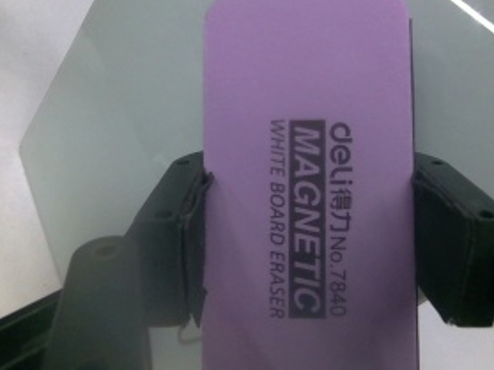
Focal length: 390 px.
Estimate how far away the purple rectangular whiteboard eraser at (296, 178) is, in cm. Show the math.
Real span ≈ 4.5 cm
Opposite edges: (215, 178), (409, 178)
Apparent span = 409 - 215 = 194 px
Distance from the camera = focal length × real span / apparent span = 390 × 4.5 / 194 = 9.0 cm
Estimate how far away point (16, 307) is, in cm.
20.8
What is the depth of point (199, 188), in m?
0.086
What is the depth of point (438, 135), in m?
0.117
